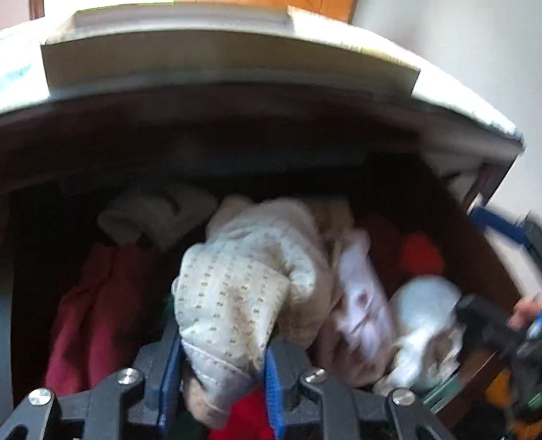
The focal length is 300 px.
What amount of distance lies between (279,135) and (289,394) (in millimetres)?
159

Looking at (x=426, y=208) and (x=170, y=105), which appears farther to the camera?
(x=426, y=208)

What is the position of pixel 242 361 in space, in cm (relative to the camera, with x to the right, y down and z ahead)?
(-0.8, 4.4, 8.4)

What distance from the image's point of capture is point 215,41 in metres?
0.137

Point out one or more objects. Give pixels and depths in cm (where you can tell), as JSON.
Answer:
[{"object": "dark red cloth", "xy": [95, 312]}, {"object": "dark wooden drawer", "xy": [3, 302], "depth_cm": 10.0}]

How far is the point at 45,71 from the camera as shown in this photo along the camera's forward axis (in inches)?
4.08

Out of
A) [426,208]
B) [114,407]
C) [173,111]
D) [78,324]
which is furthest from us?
[426,208]

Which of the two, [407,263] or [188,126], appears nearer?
[188,126]

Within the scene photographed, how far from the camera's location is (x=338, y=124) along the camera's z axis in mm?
203

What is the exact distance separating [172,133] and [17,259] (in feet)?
0.394

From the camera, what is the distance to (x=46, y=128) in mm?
113

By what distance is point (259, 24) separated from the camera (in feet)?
1.114

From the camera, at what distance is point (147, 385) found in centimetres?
6.5

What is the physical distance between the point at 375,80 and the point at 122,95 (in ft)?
0.585

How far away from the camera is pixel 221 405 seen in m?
0.082

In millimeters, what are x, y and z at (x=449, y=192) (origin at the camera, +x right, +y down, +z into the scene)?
(193, -33, 274)

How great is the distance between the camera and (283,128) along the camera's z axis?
7.37 inches

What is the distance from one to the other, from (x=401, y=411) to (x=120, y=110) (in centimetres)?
16.8
